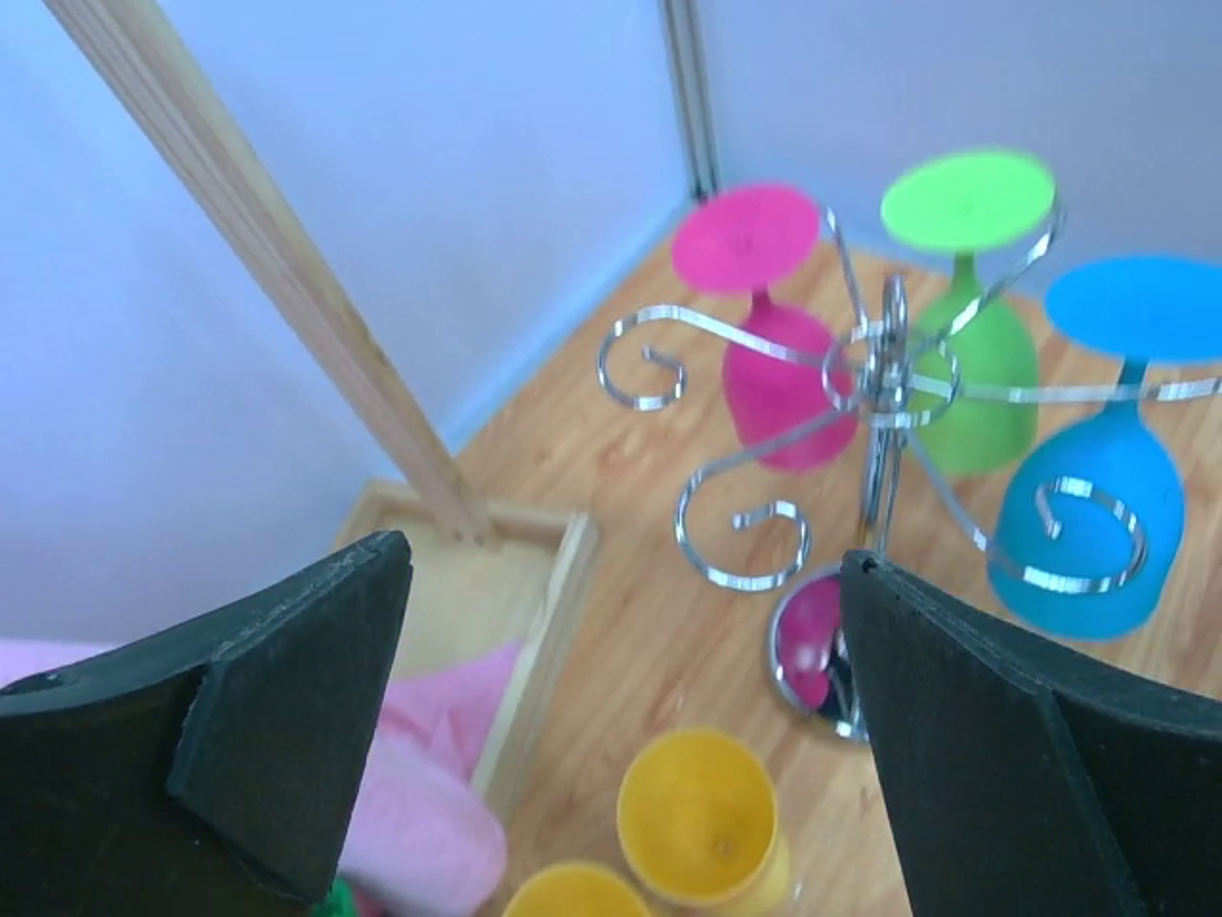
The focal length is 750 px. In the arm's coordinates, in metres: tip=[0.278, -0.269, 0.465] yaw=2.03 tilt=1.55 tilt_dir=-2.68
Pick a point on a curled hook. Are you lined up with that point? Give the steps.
Curled hook: pixel (1066, 486)
Spot straight below the gripper: (755, 856)
Error right in the image ~ 0.156 m
Error up in the image ~ 0.120 m
Image right, in the arm's axes = (cos(yaw), sin(yaw)) = (cos(2.03), sin(2.03)) = (-0.443, 0.896)
Image up, in the arm's axes = (-sin(yaw), cos(yaw)) = (-0.896, -0.443)
Move = error right * image right + error up * image up = 0.156 * (-0.443, 0.896) + 0.120 * (-0.896, -0.443) = (-0.177, 0.087) m
New position = tip + move = (0.278, -0.269) + (-0.177, 0.087) = (0.101, -0.182) m
Distance to move = sqrt((-0.177)**2 + 0.087**2) = 0.197 m
Lined up (within 0.02 m)? 0.197 >= 0.02, so no
